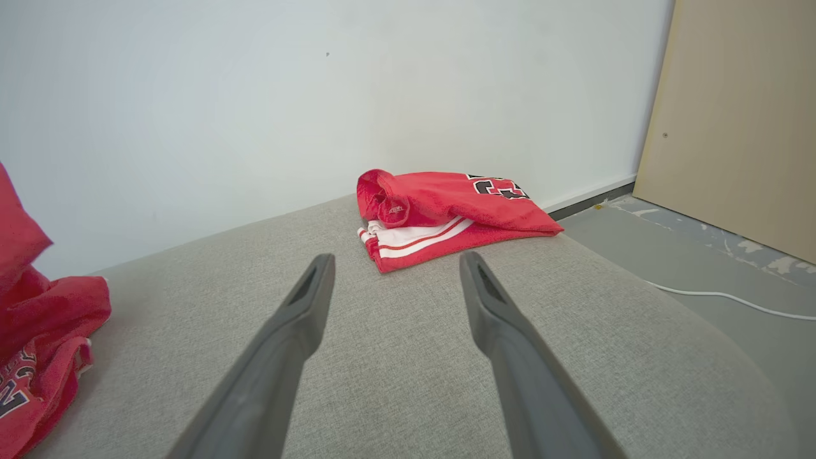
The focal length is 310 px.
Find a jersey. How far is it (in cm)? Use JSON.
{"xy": [447, 213], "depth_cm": 31.2}
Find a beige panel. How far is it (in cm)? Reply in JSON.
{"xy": [740, 120], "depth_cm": 74.6}
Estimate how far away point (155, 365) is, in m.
0.23
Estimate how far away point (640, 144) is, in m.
0.99
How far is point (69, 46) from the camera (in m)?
0.43
